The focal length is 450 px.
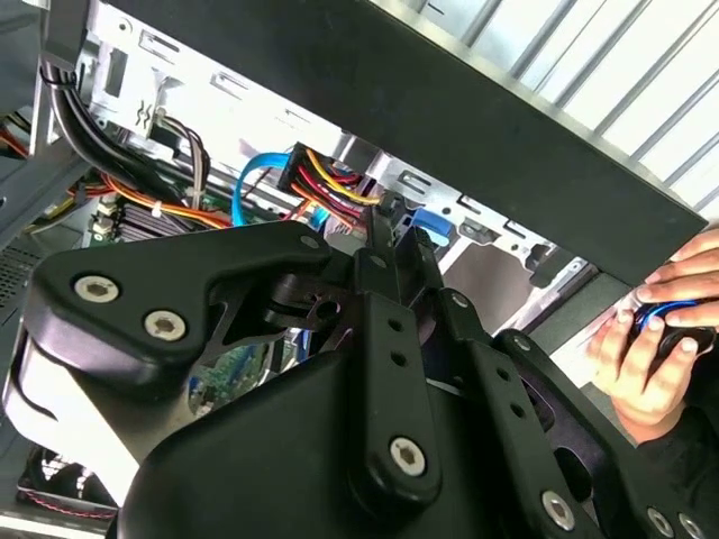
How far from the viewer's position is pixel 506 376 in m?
0.10

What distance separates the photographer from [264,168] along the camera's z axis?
34.1 centimetres

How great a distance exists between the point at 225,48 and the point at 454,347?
0.352 feet

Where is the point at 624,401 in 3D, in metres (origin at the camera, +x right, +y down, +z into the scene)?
(0.272, 0.138, 0.450)

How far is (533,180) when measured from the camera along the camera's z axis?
0.505ft

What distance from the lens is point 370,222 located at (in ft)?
0.48

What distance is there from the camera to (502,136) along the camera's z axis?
145 mm

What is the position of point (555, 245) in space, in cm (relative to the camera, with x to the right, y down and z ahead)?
(7.9, -0.9, 17.8)

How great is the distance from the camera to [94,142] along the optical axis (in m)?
0.20

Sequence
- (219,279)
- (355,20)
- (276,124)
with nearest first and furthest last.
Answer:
(219,279) → (355,20) → (276,124)

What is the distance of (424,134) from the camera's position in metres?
0.14

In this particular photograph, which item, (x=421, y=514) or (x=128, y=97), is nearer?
(x=421, y=514)

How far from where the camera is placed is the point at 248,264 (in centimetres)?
9.5

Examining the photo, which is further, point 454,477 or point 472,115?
point 472,115

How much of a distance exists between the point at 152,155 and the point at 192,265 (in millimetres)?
283

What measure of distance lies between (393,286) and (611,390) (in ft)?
1.43

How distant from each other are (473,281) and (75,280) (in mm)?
251

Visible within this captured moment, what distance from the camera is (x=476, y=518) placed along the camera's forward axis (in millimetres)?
69

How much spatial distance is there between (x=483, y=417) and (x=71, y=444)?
0.07m

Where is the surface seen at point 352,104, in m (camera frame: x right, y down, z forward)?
(-0.002, -0.051, 0.139)

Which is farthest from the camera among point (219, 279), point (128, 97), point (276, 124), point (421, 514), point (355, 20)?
point (128, 97)

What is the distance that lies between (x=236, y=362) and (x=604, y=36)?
1.365 feet

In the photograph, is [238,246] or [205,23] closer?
[238,246]
